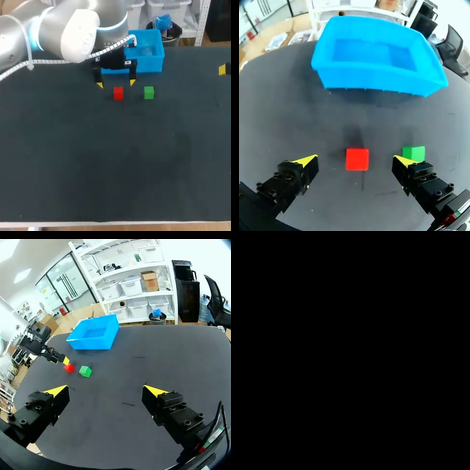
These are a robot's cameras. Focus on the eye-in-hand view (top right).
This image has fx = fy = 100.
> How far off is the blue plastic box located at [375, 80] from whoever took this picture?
15.1cm.
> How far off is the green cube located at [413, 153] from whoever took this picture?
13.7cm.
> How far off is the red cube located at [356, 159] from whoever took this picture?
12.9cm.
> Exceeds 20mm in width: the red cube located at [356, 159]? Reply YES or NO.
YES.
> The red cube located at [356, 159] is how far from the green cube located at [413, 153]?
9.0cm.
